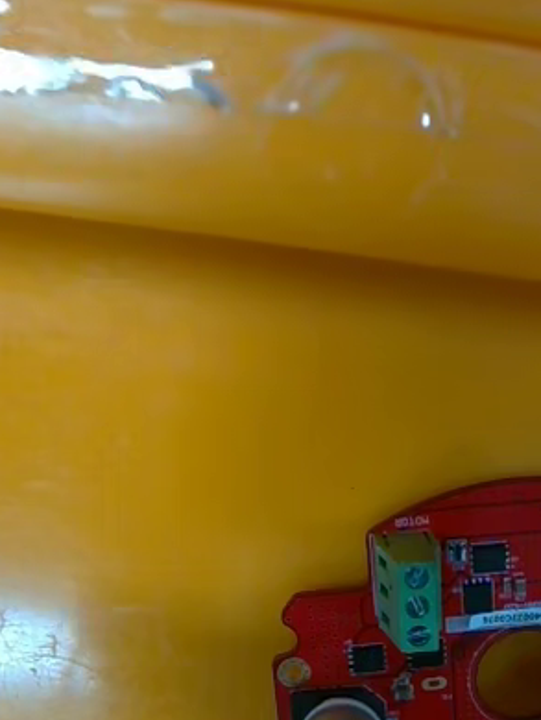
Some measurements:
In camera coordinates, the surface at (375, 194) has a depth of 5.2 cm.
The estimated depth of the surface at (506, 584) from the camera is 12.5 cm.
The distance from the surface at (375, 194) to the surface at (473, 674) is 10.5 cm.
